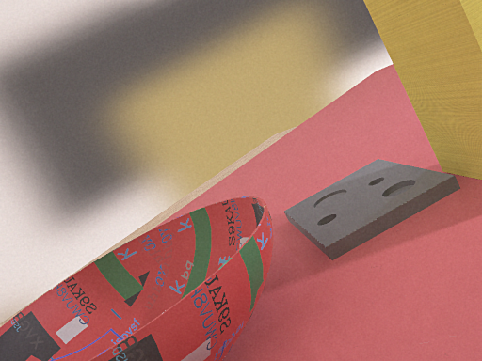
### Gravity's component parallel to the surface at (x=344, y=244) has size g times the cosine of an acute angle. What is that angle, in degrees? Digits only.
1

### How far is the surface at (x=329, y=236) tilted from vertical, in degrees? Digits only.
90

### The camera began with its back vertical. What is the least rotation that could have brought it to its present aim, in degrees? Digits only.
10

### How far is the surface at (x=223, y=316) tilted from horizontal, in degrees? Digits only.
58

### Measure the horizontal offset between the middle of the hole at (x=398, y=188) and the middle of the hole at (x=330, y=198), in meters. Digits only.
0.09

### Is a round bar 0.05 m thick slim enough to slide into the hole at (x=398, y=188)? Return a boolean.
false

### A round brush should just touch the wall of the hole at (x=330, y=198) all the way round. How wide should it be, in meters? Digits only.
0.04

